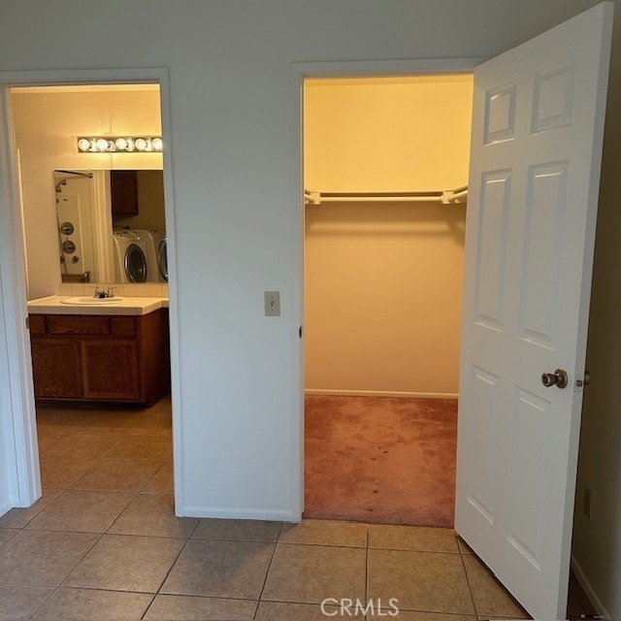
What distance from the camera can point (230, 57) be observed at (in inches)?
86.0

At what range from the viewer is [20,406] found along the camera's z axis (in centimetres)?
252

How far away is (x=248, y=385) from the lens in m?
2.39

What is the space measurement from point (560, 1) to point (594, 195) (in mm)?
995

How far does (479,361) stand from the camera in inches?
82.7

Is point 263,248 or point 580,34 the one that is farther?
point 263,248

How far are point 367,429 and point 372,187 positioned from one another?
1.82 m

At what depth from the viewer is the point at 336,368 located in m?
4.30

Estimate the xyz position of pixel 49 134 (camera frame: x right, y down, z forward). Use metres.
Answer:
(-2.12, -1.43, 4.23)

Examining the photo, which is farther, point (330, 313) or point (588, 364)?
point (330, 313)

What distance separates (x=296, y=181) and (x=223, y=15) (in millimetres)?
745

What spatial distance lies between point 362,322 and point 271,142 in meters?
2.23

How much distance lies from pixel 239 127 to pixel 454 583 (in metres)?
2.05

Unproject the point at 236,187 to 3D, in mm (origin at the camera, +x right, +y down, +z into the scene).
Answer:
(-323, -534, 2262)

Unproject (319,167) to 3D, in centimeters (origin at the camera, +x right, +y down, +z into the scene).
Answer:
(7, -111, 402)

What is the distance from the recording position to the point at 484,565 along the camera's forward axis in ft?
7.01

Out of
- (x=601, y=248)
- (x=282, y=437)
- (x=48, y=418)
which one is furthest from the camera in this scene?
(x=48, y=418)

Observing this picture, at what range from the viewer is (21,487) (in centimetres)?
257

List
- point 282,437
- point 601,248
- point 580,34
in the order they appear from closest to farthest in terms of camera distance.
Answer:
point 580,34 < point 601,248 < point 282,437

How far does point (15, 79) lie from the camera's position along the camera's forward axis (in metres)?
2.27

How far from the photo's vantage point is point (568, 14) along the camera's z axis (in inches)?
79.1

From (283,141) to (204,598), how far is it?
184 cm

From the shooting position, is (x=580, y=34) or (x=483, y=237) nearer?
(x=580, y=34)
